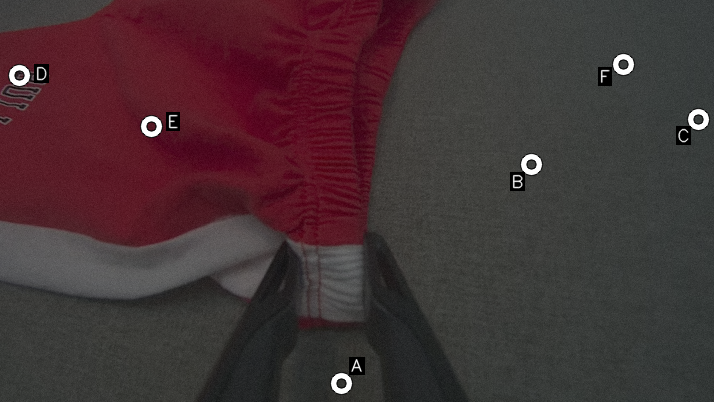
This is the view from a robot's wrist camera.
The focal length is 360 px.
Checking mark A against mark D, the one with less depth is mark A.
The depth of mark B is 12.7 cm.
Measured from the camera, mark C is 13.3 cm away.
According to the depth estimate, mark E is 13.5 cm from the camera.
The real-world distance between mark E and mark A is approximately 11.5 cm.
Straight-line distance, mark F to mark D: 29.4 cm.
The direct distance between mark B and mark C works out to 6.4 cm.
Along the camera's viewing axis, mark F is 15.4 cm out.
